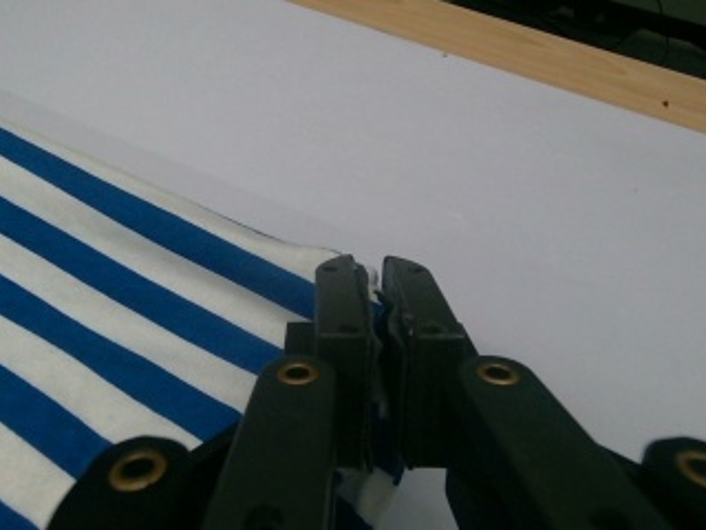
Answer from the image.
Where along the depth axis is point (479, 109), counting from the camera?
Its depth is about 8.6 inches.
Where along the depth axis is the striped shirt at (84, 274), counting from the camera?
Its depth is about 4.9 inches.
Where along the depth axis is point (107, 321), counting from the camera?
Its depth is about 4.4 inches.
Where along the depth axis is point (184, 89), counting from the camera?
Its depth is about 7.9 inches.
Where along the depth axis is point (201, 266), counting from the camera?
Its depth is about 5.1 inches.
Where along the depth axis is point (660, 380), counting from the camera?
Its depth is about 5.8 inches.
